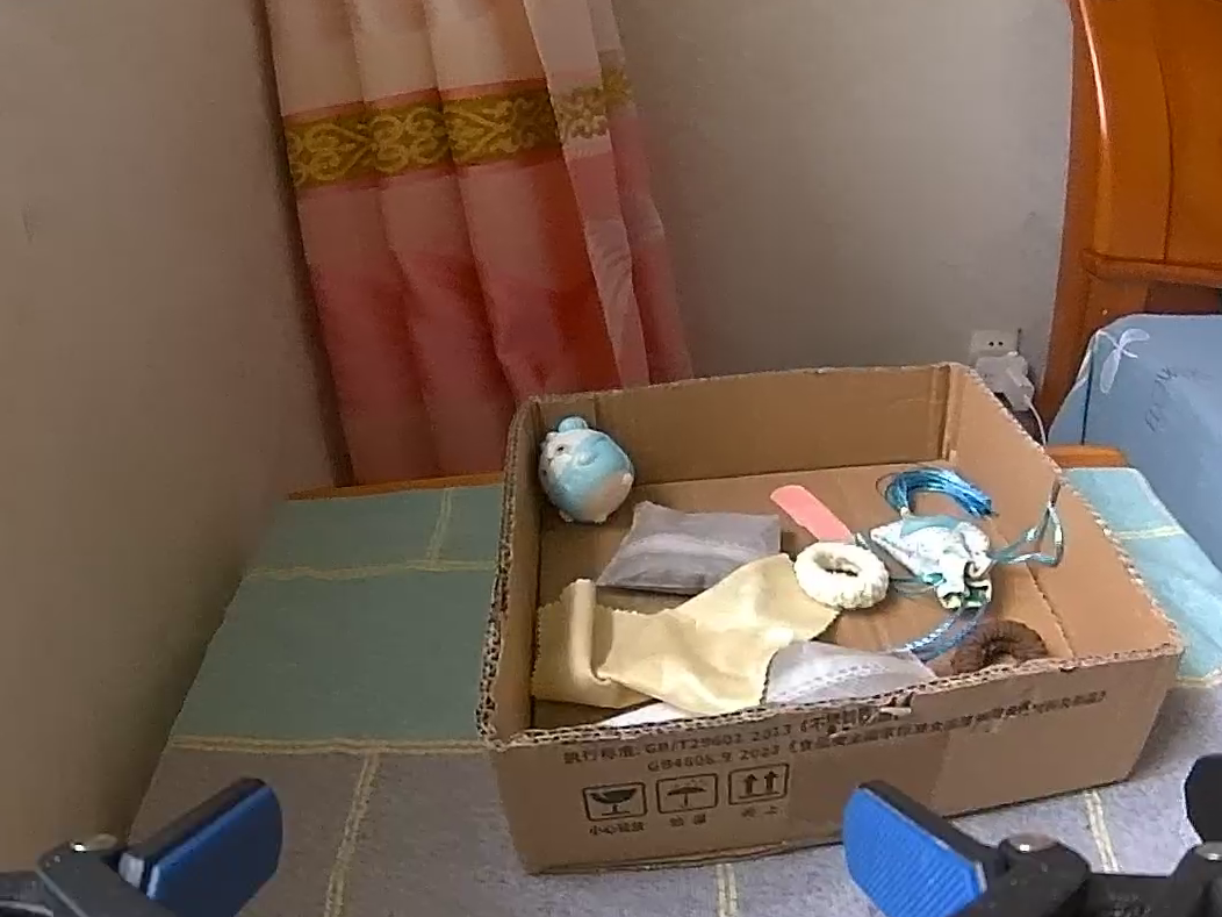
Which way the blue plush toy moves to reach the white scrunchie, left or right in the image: right.
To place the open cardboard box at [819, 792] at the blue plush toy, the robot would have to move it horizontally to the left in the image.
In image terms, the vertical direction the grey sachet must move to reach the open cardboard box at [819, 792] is down.
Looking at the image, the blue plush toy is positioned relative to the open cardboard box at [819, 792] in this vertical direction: up.
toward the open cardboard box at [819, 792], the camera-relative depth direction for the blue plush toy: closer
